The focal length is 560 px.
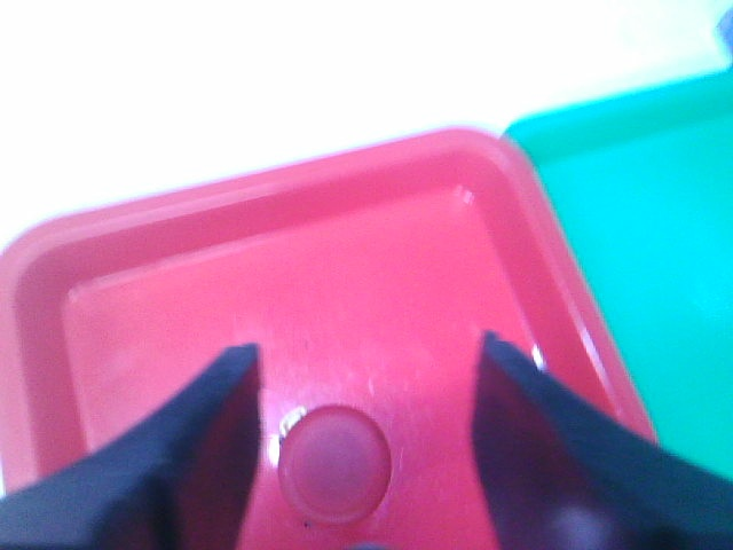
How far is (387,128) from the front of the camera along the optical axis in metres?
0.324

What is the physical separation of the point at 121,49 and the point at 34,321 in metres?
0.161

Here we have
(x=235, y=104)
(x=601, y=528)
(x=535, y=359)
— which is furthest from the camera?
(x=235, y=104)

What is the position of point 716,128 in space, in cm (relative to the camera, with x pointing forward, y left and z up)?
(35.4, -21.8, 7.5)

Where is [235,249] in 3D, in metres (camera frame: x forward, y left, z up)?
(0.283, 0.066, 0.000)

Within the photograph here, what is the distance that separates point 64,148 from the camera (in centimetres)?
29.2

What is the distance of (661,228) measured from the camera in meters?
0.323

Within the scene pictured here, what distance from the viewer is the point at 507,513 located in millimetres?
89

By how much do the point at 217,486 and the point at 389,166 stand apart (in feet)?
0.712

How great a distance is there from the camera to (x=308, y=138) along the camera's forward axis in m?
0.314

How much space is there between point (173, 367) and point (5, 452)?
0.229ft

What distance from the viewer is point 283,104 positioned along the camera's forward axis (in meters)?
0.320

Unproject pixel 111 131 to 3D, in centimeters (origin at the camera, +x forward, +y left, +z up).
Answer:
(29.9, 13.5, 6.3)

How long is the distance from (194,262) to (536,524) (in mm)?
229

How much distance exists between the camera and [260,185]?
0.265m

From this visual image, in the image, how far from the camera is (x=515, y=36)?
0.360m

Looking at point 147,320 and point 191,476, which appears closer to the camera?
point 191,476

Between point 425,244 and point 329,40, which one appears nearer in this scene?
point 425,244

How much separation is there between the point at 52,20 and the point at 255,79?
0.384 feet

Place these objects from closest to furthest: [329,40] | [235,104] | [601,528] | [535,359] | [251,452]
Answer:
[601,528]
[251,452]
[535,359]
[235,104]
[329,40]

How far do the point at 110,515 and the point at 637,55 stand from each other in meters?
0.399

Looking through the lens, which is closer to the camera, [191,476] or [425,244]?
[191,476]

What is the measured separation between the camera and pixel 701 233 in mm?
325
